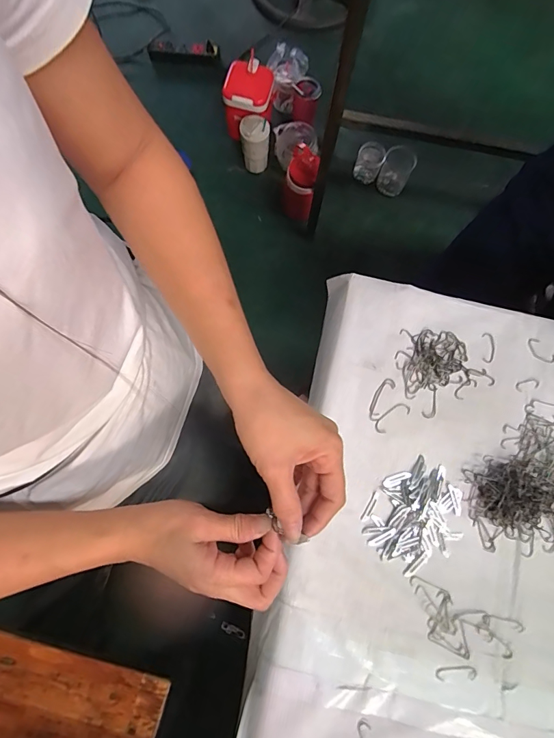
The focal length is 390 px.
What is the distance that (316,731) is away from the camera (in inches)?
15.52

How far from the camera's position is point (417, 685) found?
411 mm

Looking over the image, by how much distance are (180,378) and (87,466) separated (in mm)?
123

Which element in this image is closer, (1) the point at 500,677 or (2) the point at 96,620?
(1) the point at 500,677

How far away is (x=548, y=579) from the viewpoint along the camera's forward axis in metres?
0.434

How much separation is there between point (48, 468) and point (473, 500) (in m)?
0.434

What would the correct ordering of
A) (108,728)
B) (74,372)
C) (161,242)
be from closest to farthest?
(74,372) < (161,242) < (108,728)

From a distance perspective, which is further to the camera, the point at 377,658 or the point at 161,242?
the point at 377,658

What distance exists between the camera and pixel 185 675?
109.5cm

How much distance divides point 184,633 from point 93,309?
1.165 m

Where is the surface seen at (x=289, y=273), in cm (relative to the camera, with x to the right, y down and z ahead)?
(4.8, -36.1, 148.5)

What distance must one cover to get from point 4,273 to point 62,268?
0.037 m

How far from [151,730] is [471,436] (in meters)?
0.575

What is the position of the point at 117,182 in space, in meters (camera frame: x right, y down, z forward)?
(-0.115, -0.134, 0.283)

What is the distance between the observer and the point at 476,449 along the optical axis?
0.459 meters

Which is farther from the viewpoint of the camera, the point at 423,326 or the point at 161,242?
the point at 423,326

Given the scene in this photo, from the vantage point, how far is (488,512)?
17.41 inches

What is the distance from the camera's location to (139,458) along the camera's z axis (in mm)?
381

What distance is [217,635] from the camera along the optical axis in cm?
111.0

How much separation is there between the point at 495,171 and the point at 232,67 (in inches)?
37.05

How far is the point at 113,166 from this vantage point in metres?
0.274

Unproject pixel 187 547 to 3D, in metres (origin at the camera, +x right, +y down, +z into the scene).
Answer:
(-0.064, 0.128, 0.280)

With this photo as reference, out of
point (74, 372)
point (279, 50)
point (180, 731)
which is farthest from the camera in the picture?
point (279, 50)
